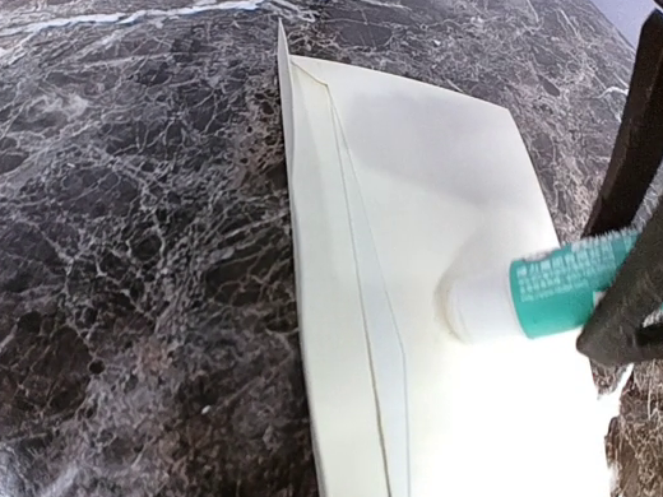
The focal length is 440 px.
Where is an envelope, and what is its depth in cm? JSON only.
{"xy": [459, 450], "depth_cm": 11.4}
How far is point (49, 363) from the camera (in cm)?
8.9
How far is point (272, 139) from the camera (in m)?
0.130
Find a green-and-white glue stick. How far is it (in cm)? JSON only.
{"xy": [547, 295], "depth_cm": 9.9}
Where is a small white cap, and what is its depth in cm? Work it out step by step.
Position in the image: (478, 307)
Endpoints: (475, 278), (486, 341)
Apparent size = sqrt((486 - 475)**2 + (341 - 278)**2) = 64 px
Physical size ~ 1.8 cm
Depth = focal length * physical size / apparent size = 440 * 1.8 / 64 = 12.4 cm
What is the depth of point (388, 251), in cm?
12.8
